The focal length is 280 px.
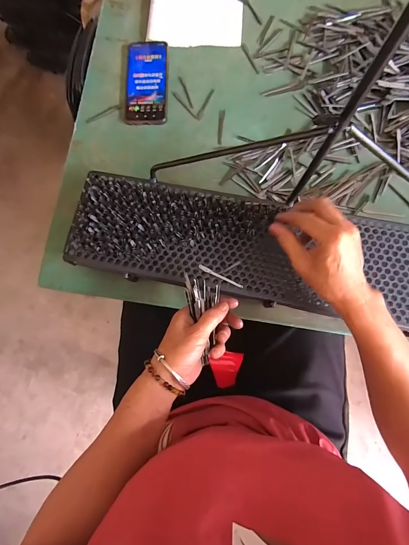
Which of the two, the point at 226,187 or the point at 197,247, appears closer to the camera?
the point at 197,247

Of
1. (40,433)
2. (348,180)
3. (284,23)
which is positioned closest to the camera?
(348,180)

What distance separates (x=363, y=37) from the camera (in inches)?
19.19

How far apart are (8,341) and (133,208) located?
1057 millimetres

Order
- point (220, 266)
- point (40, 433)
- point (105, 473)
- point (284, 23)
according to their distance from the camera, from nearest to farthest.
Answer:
point (105, 473) → point (220, 266) → point (284, 23) → point (40, 433)

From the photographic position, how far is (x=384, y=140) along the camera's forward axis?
0.476 metres

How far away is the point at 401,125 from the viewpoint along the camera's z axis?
46.6cm

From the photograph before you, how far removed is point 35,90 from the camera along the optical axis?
3.818 ft

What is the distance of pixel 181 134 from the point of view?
0.507m

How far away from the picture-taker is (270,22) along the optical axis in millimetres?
524

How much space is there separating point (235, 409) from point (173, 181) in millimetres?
372

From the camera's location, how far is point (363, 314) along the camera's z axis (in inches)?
11.40

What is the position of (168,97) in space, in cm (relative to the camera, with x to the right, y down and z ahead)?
(-6.5, -32.0, 50.4)

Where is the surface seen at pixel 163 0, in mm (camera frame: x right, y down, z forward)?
(-78, -518, 525)

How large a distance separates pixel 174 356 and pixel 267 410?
183 millimetres

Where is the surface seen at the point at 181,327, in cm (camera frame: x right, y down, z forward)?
(-2.7, 6.6, 32.7)

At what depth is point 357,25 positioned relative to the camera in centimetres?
50.4

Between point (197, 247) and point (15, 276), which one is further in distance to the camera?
point (15, 276)

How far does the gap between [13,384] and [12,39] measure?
1.380 meters

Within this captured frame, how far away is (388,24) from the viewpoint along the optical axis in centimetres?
48.9

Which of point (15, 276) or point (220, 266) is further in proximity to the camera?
point (15, 276)

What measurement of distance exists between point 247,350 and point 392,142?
443 mm

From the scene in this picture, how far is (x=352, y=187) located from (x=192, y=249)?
0.973ft
